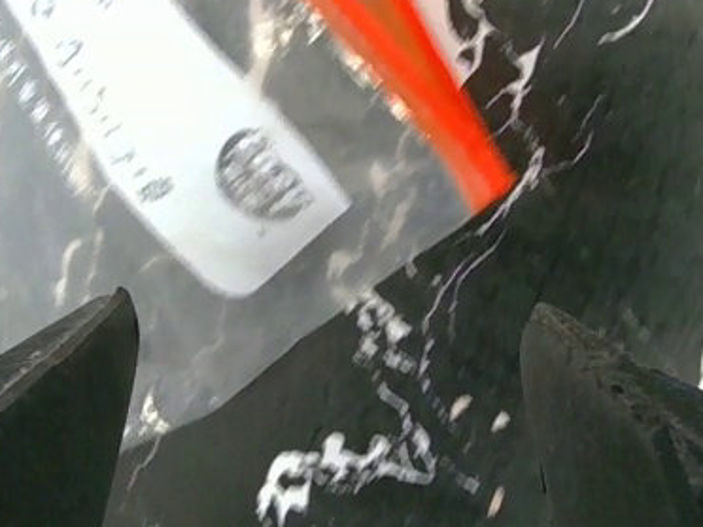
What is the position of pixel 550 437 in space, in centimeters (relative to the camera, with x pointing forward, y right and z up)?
(13.1, 3.2, -2.7)

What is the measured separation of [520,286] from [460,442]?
4.9 centimetres

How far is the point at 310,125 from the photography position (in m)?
0.200

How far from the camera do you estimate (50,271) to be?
28.3cm

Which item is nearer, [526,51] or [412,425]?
[526,51]

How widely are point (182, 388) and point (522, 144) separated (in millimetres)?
136

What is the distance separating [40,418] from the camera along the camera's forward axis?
0.106m

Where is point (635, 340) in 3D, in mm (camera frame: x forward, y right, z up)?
(208, 72, -19)

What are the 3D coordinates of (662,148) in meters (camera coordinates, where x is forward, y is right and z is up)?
(0.196, 0.075, 0.028)

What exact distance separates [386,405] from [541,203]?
0.075 m

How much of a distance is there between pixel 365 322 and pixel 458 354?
2.8 centimetres

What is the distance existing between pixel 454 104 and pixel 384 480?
121mm

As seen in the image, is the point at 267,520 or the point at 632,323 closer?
the point at 632,323

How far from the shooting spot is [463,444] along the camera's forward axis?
0.763 ft

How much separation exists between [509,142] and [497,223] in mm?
22

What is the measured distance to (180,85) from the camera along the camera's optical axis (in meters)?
0.203

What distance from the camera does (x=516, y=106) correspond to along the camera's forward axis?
0.208 m

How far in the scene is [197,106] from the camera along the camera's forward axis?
7.99 inches

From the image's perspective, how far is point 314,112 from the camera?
0.667 ft

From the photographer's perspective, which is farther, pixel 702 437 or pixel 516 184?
pixel 516 184

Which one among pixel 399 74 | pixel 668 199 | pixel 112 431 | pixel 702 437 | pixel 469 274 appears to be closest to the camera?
pixel 702 437

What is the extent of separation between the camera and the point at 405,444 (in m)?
0.240

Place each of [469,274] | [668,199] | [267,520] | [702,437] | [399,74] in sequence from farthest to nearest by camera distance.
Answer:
[267,520] > [469,274] > [668,199] > [399,74] > [702,437]
